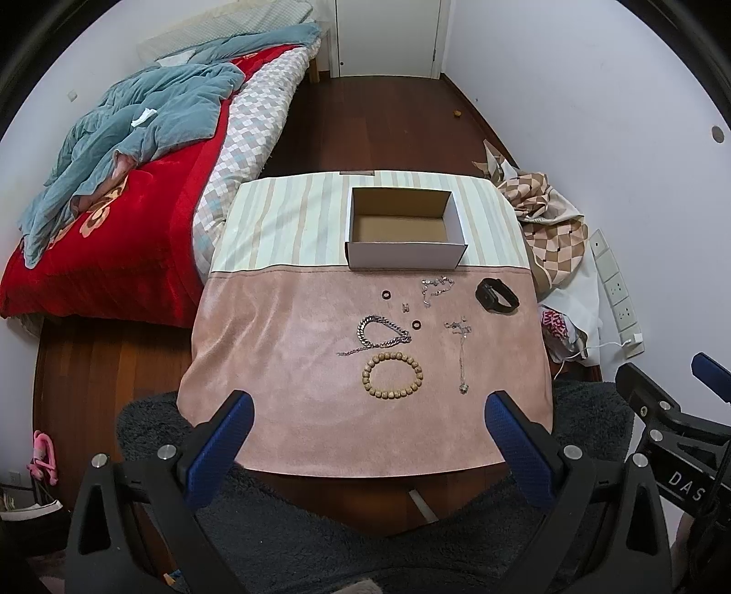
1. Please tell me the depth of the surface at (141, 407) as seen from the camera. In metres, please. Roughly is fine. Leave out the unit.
0.30
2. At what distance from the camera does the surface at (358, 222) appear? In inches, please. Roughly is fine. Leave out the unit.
19
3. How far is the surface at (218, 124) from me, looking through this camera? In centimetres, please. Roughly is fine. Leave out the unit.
59
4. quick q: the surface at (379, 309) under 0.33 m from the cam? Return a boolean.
False
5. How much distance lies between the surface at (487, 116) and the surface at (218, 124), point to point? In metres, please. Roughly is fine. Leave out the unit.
1.52
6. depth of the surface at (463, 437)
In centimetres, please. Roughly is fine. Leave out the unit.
35
